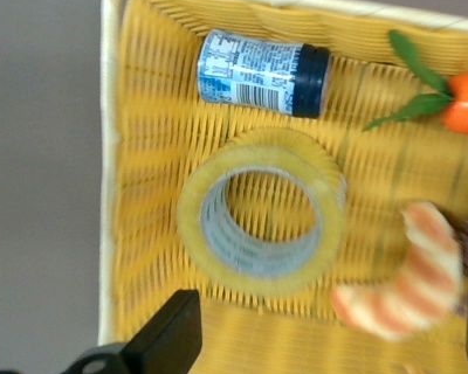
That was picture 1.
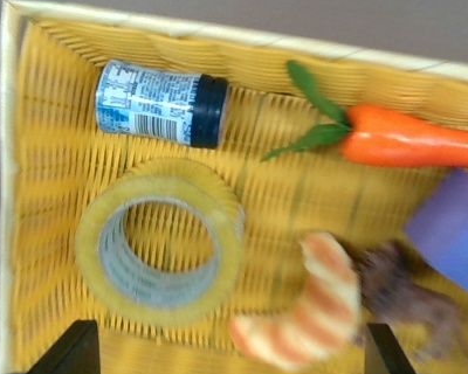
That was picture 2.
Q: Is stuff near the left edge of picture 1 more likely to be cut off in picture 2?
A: Yes.
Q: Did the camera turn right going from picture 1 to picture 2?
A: Yes.
